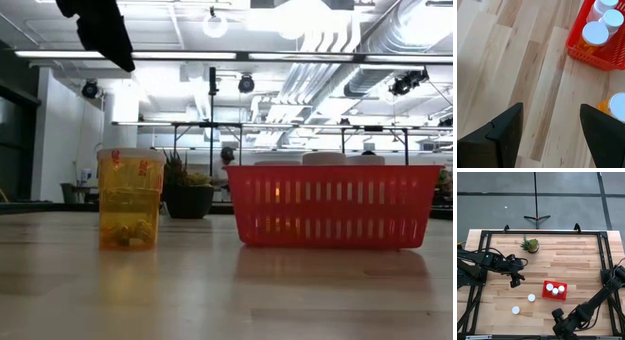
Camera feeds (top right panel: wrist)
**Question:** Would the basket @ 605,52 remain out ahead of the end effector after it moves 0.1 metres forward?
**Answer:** yes

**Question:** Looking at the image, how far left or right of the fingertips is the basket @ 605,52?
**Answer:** right by 13.0 centimetres

